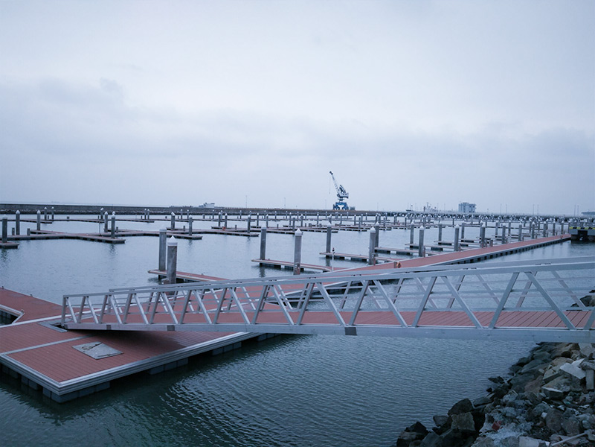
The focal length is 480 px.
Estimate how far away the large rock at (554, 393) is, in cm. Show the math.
Edge pixels: (542, 392), (564, 394)
Actual size ≈ 36.4 cm
Size in the image = √((564 − 542)² + (394 − 392)²) = 22 px
Depth = focal length × actual size ÷ size in the image = 480 × 36.4 ÷ 22 = 794.2 cm
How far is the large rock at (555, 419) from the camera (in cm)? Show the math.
Edge pixels: (554, 409), (554, 432)
Actual size ≈ 33.8 cm
Size in the image = 432 − 409 = 23 px
Depth = focal length × actual size ÷ size in the image = 480 × 33.8 ÷ 23 = 705.4 cm
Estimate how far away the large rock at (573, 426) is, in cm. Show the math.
Edge pixels: (561, 426), (580, 426)
Actual size ≈ 26.1 cm
Size in the image = 580 − 561 = 19 px
Depth = focal length × actual size ÷ size in the image = 480 × 26.1 ÷ 19 = 659.4 cm
